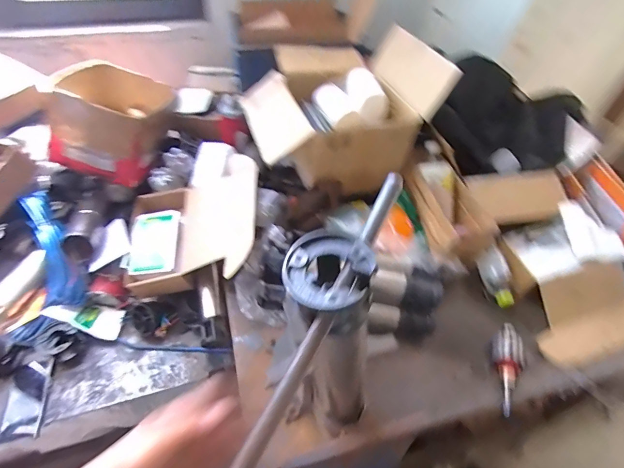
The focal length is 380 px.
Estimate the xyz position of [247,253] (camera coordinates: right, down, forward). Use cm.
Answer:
(-12.9, 3.8, 75.4)

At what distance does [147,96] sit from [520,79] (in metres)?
1.301

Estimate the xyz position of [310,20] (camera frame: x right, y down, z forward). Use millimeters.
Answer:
(-4, -731, 1286)

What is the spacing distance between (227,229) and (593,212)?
0.918 meters

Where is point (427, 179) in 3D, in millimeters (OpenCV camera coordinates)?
(277, -130, 897)

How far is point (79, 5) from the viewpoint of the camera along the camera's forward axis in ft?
4.189

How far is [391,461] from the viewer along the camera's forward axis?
0.505 m

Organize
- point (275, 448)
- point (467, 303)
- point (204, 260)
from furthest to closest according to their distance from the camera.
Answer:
point (467, 303) → point (204, 260) → point (275, 448)

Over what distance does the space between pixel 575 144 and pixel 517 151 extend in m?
0.158

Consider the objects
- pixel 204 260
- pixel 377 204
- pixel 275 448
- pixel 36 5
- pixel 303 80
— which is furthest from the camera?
pixel 36 5

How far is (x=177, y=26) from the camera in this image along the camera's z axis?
1.297 m

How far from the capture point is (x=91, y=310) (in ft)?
3.025

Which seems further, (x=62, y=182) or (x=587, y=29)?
(x=587, y=29)

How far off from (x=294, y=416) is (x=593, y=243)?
0.817 metres

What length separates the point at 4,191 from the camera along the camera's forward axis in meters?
0.826

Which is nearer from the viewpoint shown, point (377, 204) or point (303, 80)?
point (377, 204)

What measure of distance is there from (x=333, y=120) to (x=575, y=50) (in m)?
1.085

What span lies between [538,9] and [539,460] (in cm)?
176.4

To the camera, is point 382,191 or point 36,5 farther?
point 36,5

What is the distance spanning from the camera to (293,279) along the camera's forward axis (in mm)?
303

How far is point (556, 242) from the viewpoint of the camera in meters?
0.927

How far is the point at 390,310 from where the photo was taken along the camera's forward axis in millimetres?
753

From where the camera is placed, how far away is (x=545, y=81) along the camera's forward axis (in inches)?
58.06
